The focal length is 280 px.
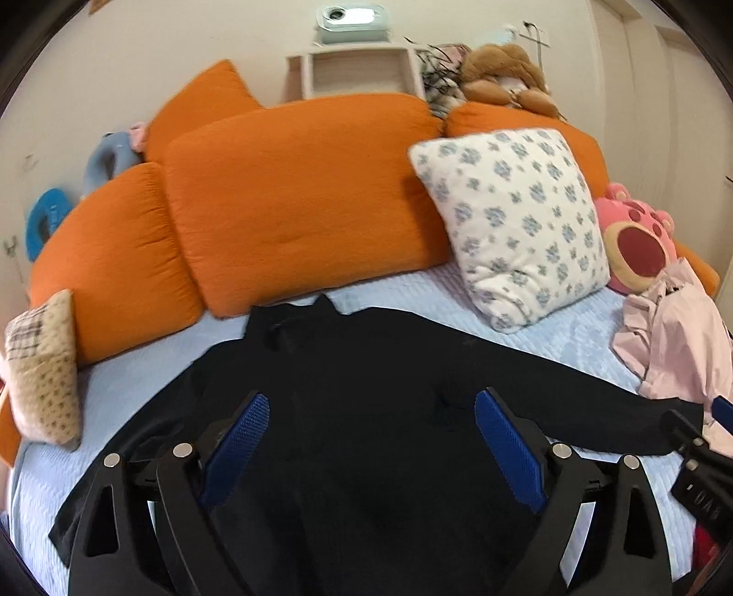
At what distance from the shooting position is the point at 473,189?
40.4 centimetres

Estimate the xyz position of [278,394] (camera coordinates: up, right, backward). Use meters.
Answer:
(-0.124, -0.129, -0.374)

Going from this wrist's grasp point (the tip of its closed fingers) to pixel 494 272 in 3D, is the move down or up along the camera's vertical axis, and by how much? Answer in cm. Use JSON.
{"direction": "up", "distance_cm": 9.5}

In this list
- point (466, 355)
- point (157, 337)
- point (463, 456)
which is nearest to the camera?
point (463, 456)

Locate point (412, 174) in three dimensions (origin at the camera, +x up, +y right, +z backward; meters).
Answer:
(0.257, 0.085, -0.493)

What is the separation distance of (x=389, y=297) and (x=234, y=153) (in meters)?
0.400

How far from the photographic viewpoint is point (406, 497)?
239 mm

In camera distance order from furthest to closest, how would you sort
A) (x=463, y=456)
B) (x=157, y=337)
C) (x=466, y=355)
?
(x=157, y=337) > (x=466, y=355) > (x=463, y=456)

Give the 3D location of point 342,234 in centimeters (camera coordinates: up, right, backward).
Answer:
(13.5, -4.7, -50.5)

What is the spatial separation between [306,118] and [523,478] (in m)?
0.548

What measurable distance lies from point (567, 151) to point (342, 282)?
559 millimetres

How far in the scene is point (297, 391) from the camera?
375 mm

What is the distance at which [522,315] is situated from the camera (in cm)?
43.3

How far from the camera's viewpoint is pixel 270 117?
15.69 inches

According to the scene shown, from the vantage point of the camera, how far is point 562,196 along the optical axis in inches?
15.20

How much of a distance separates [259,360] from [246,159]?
1.143 ft

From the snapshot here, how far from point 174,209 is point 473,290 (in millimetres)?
582

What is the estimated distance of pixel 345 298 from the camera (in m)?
0.547

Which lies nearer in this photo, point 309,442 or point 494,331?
point 309,442

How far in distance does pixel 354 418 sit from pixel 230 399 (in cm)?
19.5

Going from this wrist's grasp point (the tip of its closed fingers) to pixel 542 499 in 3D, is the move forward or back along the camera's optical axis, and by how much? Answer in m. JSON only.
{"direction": "back", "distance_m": 0.078}

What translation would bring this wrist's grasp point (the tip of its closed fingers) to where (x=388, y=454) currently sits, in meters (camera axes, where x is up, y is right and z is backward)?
(-0.133, 0.024, -0.158)

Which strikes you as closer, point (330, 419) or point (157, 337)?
point (330, 419)

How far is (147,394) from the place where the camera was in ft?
1.348

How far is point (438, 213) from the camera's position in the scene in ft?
1.767

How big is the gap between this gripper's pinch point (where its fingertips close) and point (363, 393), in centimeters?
24.4

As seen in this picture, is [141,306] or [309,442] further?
[141,306]
